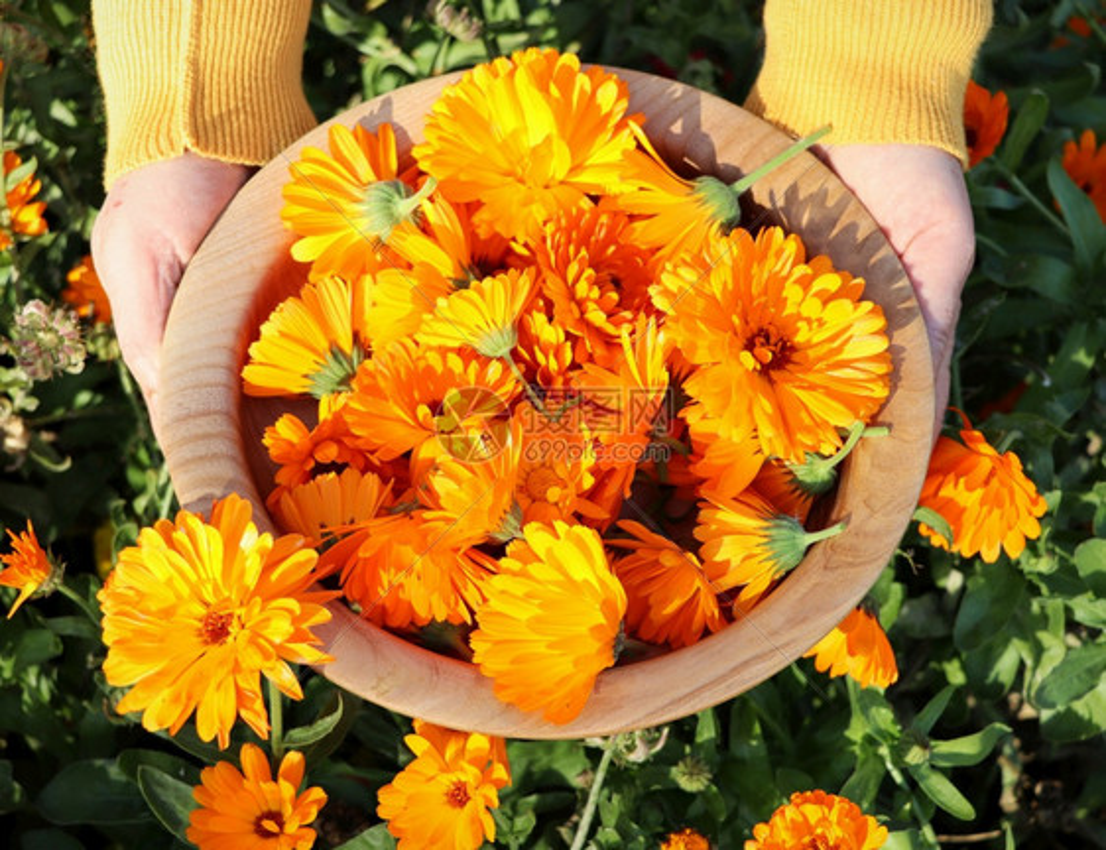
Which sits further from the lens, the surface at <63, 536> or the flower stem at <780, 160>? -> The surface at <63, 536>
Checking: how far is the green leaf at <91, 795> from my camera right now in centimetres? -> 67.6 centimeters
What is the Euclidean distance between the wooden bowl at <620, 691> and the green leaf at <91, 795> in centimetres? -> 23.7 centimeters
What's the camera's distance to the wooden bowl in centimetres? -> 55.5 centimeters
